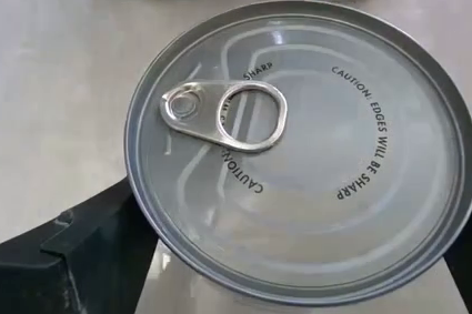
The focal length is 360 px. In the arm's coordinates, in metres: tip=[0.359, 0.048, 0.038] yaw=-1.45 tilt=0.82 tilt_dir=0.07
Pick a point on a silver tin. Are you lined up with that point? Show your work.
Silver tin: at (311, 222)
Spot straight below the gripper: (301, 186)
Gap right in the picture ≈ -0.002 m
Gap up in the picture ≈ -0.016 m
Picture right, in the arm's axes = (cos(yaw), sin(yaw)) = (cos(-1.45), sin(-1.45)) = (0.121, -0.993)
Picture up, in the arm's axes = (-sin(yaw), cos(yaw)) = (0.993, 0.121)
Move = gap right × picture right + gap up × picture up = -0.002 × (0.121, -0.993) + (-0.016) × (0.993, 0.121) = (-0.016, 0.000) m
Target = tip + move = (0.359, 0.048) + (-0.016, 0.000) = (0.343, 0.048) m
Length of the move = √((-0.016)² + 0.000²) = 0.016 m
Lined up (within 0.02 m)? 0.016 < 0.02, so yes
